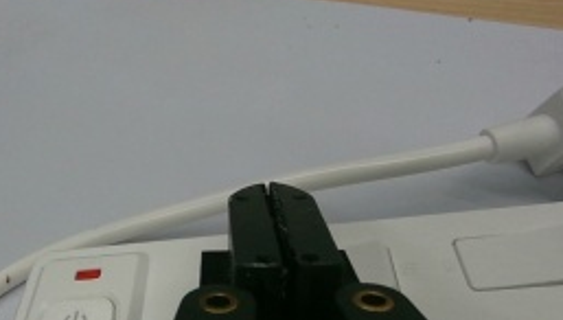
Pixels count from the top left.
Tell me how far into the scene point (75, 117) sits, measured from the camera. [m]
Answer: 0.208 m from the camera.
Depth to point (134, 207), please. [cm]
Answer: Estimated at 16.4 cm.
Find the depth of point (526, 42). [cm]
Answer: Estimated at 21.2 cm.
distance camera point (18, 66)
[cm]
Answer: Point (18, 66) sits about 24.9 cm away.
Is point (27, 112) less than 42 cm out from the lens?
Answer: yes
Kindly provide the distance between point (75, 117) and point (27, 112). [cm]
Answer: I get 2.9 cm.
